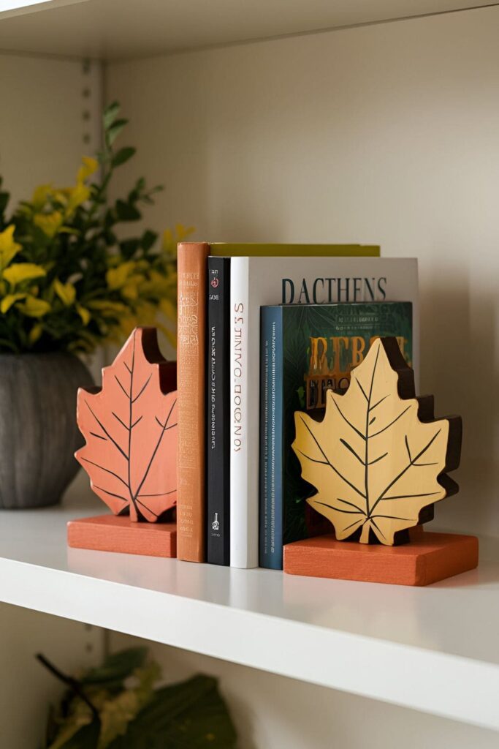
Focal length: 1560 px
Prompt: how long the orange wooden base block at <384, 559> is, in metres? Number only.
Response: 0.137

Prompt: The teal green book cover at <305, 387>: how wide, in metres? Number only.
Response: 0.109

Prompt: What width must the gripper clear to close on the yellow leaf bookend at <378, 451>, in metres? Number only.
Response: 0.119

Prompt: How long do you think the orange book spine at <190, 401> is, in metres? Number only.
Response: 0.236

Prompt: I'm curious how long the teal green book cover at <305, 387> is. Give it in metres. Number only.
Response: 0.198

